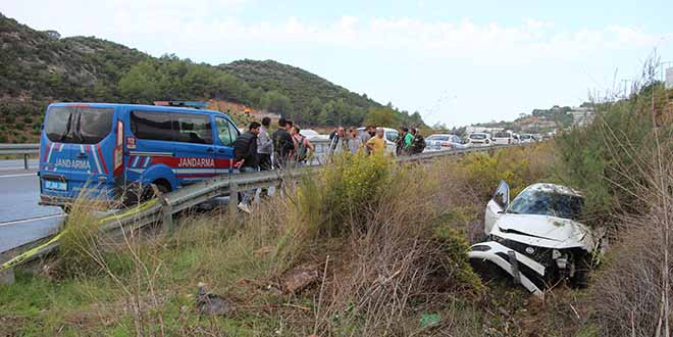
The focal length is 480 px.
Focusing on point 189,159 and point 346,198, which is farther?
point 189,159

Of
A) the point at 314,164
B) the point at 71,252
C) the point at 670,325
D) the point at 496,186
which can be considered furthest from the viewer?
the point at 496,186

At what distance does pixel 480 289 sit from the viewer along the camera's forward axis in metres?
5.44

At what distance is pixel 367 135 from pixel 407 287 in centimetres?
983

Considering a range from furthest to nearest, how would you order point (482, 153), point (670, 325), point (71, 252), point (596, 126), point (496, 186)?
point (482, 153) → point (496, 186) → point (596, 126) → point (71, 252) → point (670, 325)

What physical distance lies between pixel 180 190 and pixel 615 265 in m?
5.35

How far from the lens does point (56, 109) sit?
7.97m

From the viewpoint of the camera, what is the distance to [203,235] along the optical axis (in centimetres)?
619

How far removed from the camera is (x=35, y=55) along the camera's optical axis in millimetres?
45594

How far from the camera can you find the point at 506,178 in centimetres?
1245

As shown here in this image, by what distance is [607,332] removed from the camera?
4441 mm

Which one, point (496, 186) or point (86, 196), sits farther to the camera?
point (496, 186)

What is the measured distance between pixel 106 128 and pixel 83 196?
241 cm

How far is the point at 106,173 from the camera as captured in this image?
7.52 metres

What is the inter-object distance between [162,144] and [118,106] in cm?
96

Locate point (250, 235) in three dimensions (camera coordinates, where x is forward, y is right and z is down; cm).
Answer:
(577, -104, 81)

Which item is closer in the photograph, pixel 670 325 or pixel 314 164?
pixel 670 325

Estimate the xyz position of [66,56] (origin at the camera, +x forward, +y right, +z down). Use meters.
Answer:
(50.19, -28.38, -11.75)

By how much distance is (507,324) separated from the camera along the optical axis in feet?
17.1

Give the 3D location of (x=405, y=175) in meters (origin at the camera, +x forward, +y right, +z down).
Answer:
(5.73, 0.83, 0.08)

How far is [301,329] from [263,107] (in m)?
60.6

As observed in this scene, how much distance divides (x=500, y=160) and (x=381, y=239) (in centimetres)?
1017

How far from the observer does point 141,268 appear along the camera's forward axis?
474cm
